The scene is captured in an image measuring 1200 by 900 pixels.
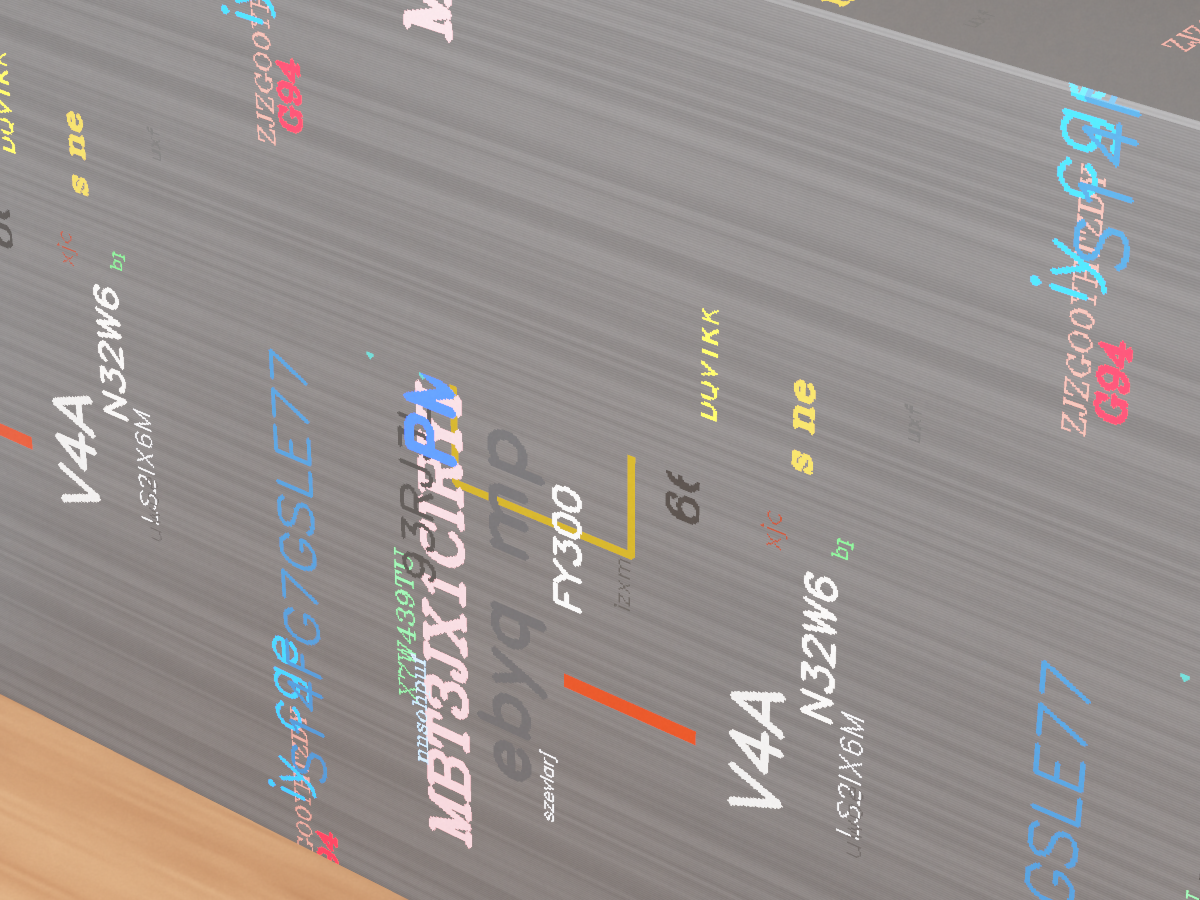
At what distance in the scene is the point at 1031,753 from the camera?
19.78 inches

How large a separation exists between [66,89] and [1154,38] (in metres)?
0.201

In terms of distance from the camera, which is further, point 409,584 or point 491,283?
point 409,584

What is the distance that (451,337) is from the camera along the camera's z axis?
1.787 feet

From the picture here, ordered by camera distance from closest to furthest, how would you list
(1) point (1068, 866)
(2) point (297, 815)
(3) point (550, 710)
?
(1) point (1068, 866), (3) point (550, 710), (2) point (297, 815)

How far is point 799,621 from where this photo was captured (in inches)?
20.53

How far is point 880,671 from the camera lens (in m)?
0.515

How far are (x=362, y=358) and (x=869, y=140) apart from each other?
0.117 meters

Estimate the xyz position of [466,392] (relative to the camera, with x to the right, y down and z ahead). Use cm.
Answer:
(-2.1, -0.9, 54.8)

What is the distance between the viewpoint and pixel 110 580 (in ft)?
2.063

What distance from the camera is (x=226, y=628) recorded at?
0.613m

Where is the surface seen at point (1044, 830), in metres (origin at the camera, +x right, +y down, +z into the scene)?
(0.065, 0.056, 0.507)

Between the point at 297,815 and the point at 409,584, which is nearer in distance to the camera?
the point at 409,584

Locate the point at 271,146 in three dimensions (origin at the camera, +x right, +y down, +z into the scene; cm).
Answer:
(-5.3, -4.9, 55.3)

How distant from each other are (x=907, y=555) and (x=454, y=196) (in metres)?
0.091

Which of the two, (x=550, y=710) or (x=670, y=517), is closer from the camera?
(x=670, y=517)

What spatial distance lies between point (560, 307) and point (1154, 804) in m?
0.117

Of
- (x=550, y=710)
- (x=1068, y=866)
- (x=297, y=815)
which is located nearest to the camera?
(x=1068, y=866)

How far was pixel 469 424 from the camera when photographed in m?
0.550

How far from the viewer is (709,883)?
0.559 meters

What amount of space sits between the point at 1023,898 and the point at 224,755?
174 mm

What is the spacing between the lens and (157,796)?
63.9cm

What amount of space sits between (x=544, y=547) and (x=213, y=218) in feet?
0.259
